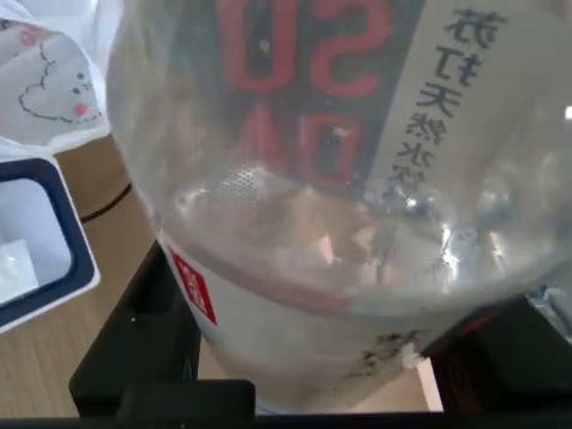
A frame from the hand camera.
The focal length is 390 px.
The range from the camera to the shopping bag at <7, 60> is twenty-eight centimetres.
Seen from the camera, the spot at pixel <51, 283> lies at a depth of twenty-three centimetres.
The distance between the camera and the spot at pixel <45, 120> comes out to twenty-seven centimetres.
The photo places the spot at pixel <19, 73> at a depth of twenty-eight centimetres.
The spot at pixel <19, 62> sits twenty-eight centimetres from the camera.
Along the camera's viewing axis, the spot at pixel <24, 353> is twenty-six centimetres out.
